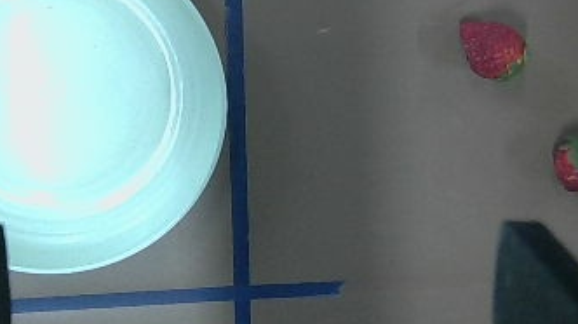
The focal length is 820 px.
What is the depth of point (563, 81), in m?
0.474
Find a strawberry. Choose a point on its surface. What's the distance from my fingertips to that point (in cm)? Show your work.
Where the fingertips would meet: pixel (250, 245), depth ~ 15.9 cm
Strawberry: pixel (493, 46), depth ~ 44.1 cm
Forward = object depth - fingertip depth = 44.1 - 15.9 = 28.2 cm
Right of the fingertips ~ 15.2 cm
Down from the fingertips ~ -3.9 cm
Distance = sqrt(forward**2 + right**2 + down**2) = sqrt(28.2**2 + 15.2**2 + (-3.9)**2) = 32.3 cm
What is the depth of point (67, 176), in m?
0.471
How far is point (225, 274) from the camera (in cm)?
49.8
